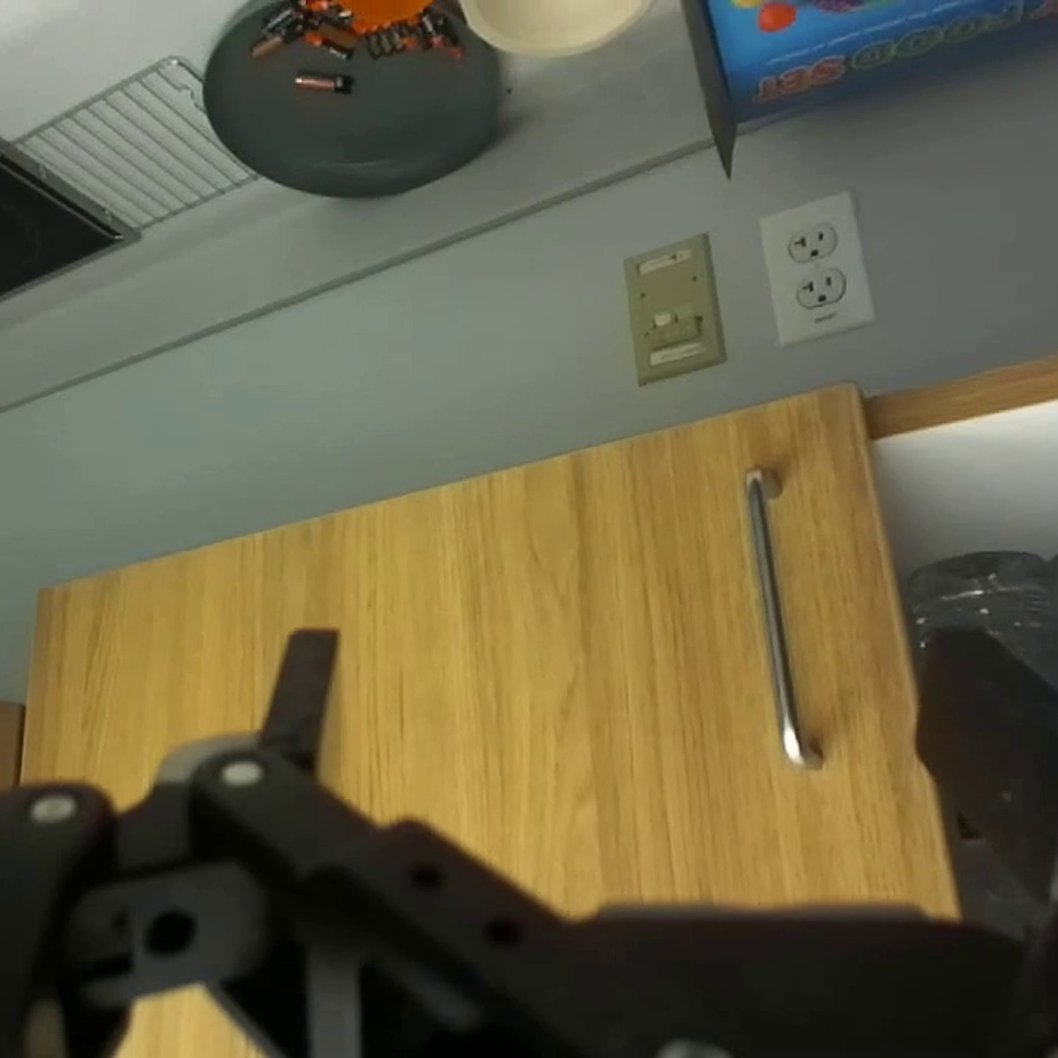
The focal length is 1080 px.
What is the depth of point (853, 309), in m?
0.797
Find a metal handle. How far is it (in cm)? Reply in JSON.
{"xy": [760, 482], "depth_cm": 39.1}
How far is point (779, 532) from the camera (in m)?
0.408
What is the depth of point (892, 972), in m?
0.089
